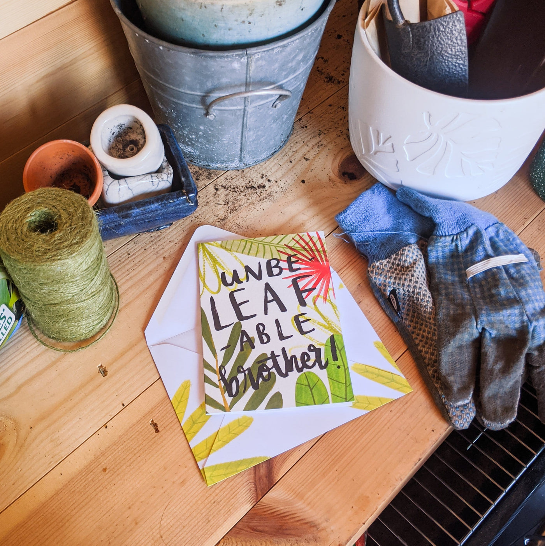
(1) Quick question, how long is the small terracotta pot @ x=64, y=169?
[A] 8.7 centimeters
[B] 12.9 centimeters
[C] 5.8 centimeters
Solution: C
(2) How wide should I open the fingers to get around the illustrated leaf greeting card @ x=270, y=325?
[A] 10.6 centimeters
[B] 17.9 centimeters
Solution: A
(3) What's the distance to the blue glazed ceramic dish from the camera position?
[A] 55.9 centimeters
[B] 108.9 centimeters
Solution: A
